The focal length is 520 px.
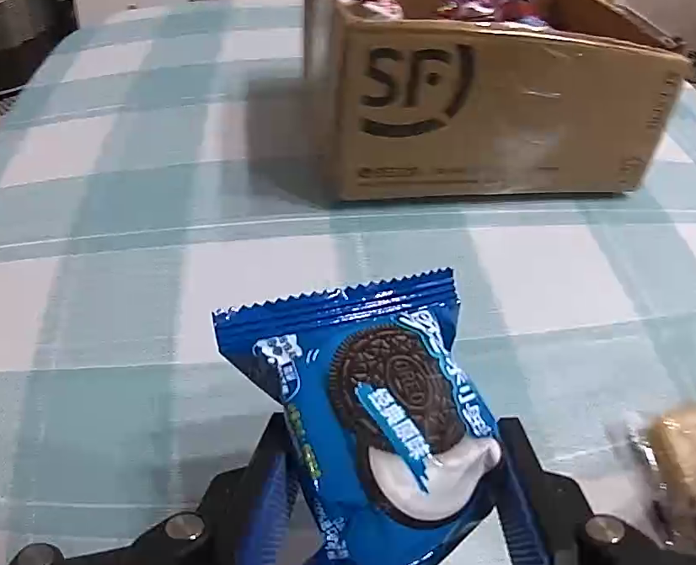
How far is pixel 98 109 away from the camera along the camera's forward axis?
374mm

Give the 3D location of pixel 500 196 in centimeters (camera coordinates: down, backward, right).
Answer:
(-5.3, -30.7, 9.3)

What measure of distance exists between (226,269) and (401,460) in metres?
0.178

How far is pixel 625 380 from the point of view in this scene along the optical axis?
0.212m

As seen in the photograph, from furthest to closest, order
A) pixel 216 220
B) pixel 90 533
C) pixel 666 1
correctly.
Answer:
pixel 666 1 → pixel 216 220 → pixel 90 533

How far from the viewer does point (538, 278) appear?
254mm

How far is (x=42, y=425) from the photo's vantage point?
7.64 inches

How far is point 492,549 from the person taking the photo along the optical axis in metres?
0.168

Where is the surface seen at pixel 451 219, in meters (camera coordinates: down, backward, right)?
(-0.036, -0.288, 0.058)

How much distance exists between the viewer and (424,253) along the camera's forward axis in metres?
0.266

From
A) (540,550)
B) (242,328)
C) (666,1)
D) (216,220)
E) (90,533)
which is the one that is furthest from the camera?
(666,1)

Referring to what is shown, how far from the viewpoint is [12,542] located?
15.7cm

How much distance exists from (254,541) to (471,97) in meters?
0.229

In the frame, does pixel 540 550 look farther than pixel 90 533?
No

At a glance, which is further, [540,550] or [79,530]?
[79,530]

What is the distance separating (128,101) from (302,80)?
144 mm

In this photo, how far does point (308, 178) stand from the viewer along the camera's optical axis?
311 millimetres

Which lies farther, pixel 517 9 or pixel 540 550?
pixel 517 9

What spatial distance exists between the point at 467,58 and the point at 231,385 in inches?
7.26

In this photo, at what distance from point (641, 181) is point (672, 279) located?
7.9cm

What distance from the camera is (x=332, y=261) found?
0.263 meters

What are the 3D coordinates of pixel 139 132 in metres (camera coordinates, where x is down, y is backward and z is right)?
(-0.109, -0.346, -0.153)

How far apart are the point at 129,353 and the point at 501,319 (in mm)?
173
